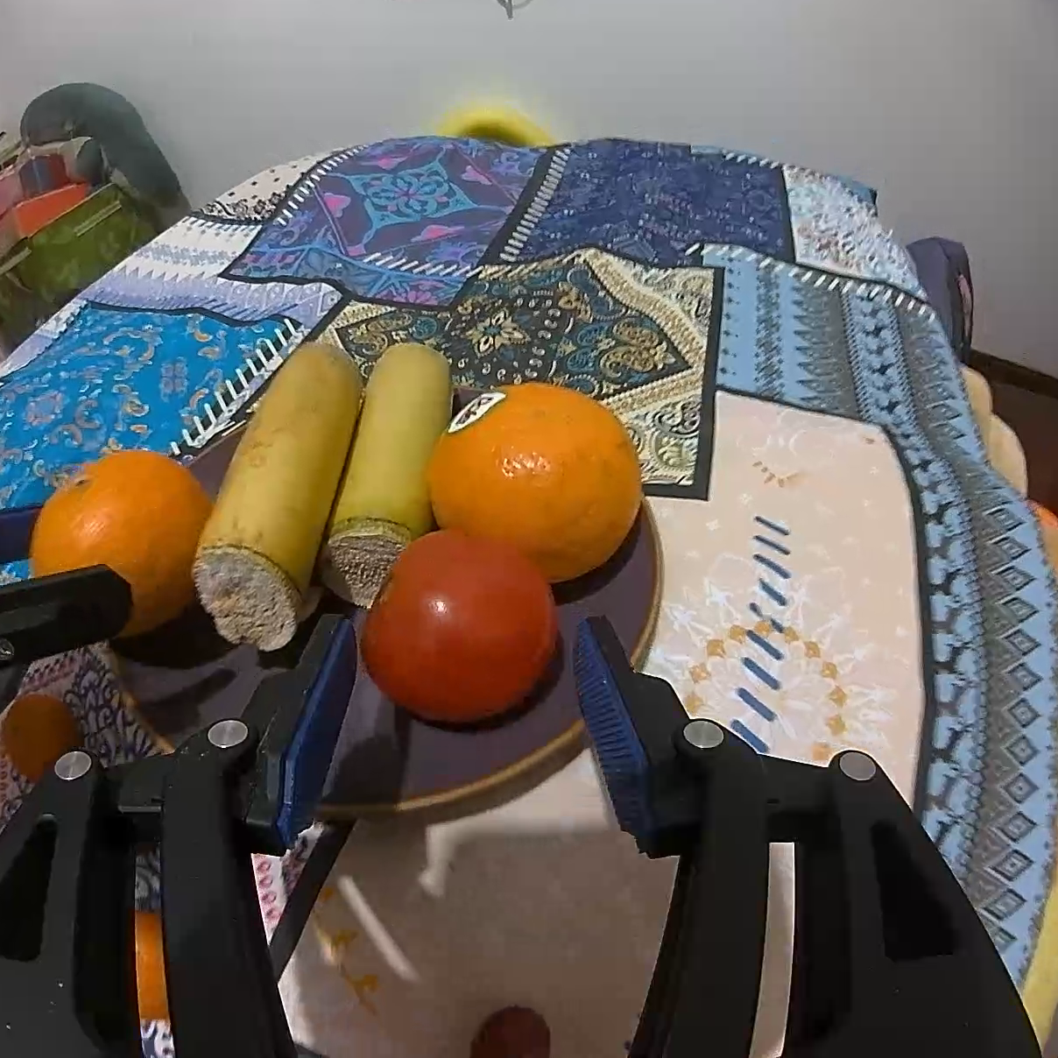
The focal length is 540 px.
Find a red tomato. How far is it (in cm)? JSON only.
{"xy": [459, 624], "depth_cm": 11.7}
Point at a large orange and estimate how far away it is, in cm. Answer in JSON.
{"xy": [122, 525], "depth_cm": 12.7}
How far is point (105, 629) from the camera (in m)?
0.108
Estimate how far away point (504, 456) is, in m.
0.150
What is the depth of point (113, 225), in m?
1.106
